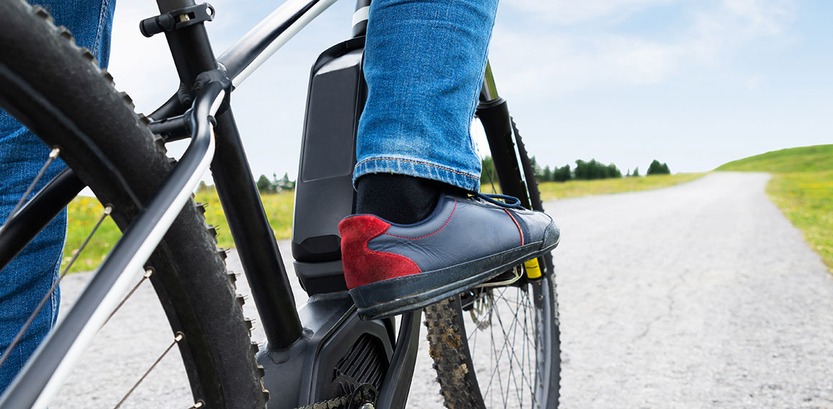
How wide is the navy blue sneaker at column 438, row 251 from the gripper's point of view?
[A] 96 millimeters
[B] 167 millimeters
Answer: A
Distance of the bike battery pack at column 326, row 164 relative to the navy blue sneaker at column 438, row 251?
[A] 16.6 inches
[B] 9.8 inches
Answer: B
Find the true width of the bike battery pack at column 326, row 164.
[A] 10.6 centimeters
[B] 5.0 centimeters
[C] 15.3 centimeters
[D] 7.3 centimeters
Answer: D
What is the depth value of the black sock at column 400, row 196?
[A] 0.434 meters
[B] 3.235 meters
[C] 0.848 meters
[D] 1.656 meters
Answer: C
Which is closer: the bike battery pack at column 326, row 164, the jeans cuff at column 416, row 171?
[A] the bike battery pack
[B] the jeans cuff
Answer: B
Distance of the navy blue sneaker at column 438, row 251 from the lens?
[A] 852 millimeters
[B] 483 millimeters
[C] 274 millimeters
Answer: A
